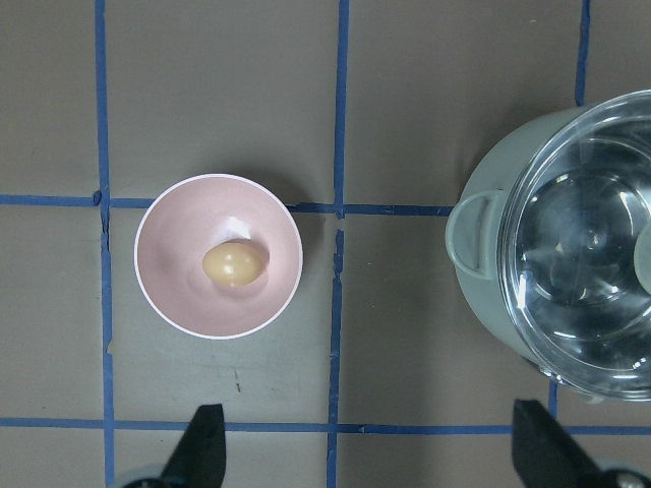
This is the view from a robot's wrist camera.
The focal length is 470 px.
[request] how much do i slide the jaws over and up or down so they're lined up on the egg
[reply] Left: 104 mm, up: 8 mm
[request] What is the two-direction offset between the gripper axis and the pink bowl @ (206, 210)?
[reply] Left: 135 mm, up: 57 mm
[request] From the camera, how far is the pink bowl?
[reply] 469 mm
